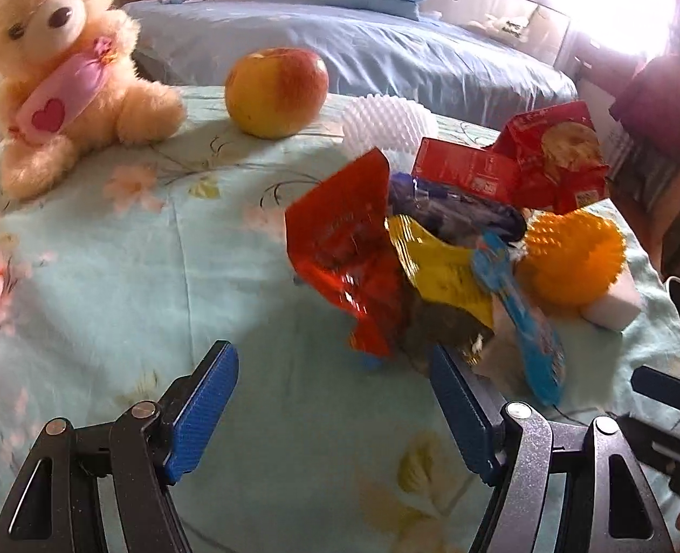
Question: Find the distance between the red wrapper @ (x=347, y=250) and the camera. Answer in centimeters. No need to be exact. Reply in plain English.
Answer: The z-distance from the camera to the red wrapper @ (x=347, y=250) is 14 centimeters.

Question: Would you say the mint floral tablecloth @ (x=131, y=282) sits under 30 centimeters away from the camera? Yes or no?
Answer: Yes.

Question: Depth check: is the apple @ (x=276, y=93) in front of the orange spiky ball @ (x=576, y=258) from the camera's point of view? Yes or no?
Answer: No.

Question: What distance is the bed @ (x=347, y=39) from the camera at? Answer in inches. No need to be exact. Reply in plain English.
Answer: The distance from the camera to the bed @ (x=347, y=39) is 17 inches.

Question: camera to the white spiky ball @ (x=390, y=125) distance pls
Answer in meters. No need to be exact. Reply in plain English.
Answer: Relative to the camera, the white spiky ball @ (x=390, y=125) sits at a depth of 0.23 meters.

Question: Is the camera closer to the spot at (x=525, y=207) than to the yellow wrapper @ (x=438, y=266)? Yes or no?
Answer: No.

